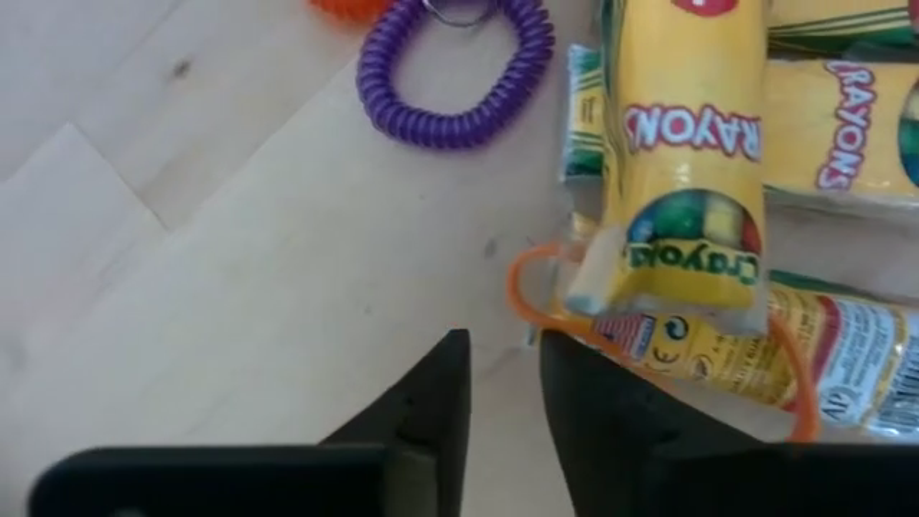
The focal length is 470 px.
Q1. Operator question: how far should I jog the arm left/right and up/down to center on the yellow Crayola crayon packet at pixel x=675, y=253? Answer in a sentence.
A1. Lining up the fingers on the yellow Crayola crayon packet at pixel x=675, y=253 means moving them 26 millimetres to the right and 30 millimetres up.

